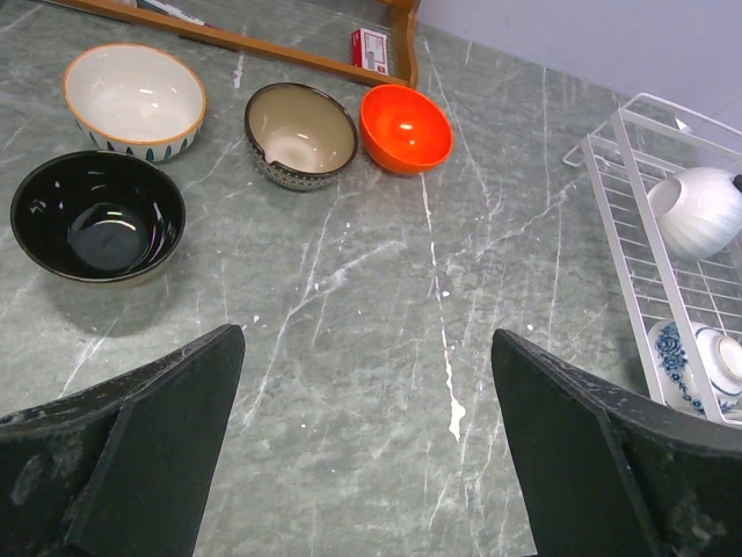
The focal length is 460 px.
Q: If you measured straight from the tan bowl at x=303, y=136 to the cream bowl at x=135, y=99 with a ruler, what would you get?
A: about 16 centimeters
Q: Seen from the camera, which is farther off, the tan bowl at x=303, y=136 or the black bowl at x=96, y=215?
A: the tan bowl
Q: Can I get the width of the small red box?
A: about 5 centimeters
